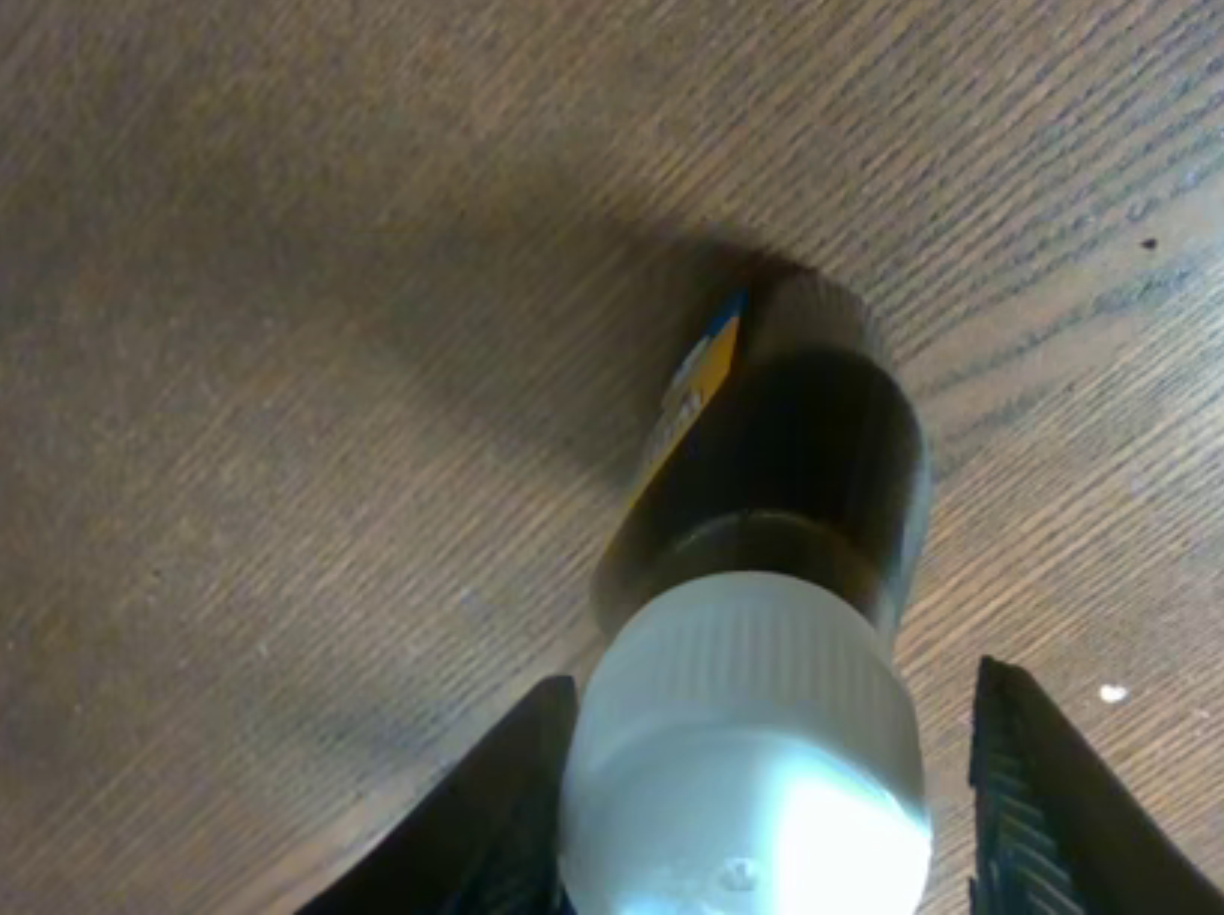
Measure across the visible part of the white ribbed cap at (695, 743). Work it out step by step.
Physical size ≈ 2.7 cm
Opposite edges: (573, 743), (917, 743)
Size in pixels = 917 - 573 = 344 px
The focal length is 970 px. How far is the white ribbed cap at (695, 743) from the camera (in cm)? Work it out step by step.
Distance from the camera = focal length · physical size / size in pixels = 970 · 2.7 / 344 = 7.6 cm
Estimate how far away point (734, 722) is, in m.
0.070
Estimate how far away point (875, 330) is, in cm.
17.1
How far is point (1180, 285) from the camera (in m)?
0.170
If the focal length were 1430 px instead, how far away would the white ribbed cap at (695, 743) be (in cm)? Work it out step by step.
Distance from the camera = focal length · physical size / size in pixels = 1430 · 2.7 / 344 = 11.2 cm
